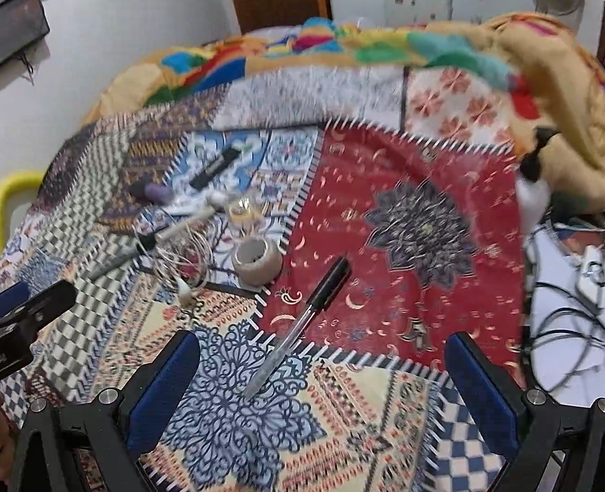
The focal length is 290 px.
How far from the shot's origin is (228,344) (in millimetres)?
211

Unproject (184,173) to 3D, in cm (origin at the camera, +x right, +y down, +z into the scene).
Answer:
(-15.8, -9.7, 35.9)

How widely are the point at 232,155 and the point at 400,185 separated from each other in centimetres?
21.1

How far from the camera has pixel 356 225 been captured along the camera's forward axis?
0.258 m

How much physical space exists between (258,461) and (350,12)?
2.096 metres

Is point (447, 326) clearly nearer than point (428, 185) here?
Yes

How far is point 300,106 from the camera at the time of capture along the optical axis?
0.338 meters

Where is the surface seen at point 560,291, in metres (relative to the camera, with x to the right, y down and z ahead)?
(0.313, 0.054, 0.247)

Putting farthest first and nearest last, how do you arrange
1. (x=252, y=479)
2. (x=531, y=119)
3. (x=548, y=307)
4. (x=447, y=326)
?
1. (x=531, y=119)
2. (x=548, y=307)
3. (x=447, y=326)
4. (x=252, y=479)

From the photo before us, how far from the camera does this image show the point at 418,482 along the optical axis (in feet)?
0.434

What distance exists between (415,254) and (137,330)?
260 mm

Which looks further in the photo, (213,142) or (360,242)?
(213,142)

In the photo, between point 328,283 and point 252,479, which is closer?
point 252,479

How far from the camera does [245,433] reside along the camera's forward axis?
16.7 cm

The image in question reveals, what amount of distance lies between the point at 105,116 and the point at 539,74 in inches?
34.65

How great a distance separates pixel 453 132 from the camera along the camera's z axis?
11.35 inches

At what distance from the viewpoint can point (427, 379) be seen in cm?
17.7

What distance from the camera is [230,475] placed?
148mm

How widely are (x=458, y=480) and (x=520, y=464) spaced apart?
0.163 meters

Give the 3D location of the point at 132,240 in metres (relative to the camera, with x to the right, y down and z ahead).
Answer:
(-0.205, -0.008, 0.308)

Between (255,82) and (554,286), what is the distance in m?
0.493

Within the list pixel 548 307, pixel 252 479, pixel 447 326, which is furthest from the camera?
pixel 548 307

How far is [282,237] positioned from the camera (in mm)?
263
